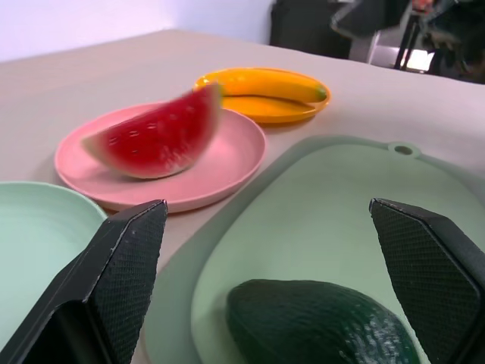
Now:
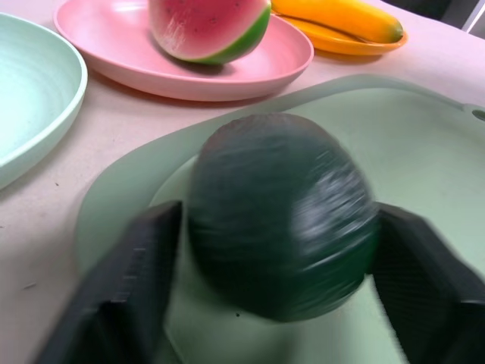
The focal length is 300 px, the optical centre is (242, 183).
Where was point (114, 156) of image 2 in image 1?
hidden
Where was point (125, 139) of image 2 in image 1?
hidden
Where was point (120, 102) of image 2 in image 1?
hidden
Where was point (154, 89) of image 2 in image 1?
hidden
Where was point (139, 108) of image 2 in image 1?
hidden
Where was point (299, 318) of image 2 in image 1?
out of view
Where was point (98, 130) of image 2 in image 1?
hidden
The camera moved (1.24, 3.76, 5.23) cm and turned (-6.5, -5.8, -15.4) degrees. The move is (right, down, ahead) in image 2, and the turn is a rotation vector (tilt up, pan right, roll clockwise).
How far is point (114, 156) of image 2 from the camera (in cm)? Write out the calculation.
Same point in image 1: hidden, so can't triangulate
Depth ≈ 15.3 cm
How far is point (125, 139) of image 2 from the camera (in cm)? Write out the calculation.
Same point in image 1: hidden, so can't triangulate
Depth ≈ 16.5 cm
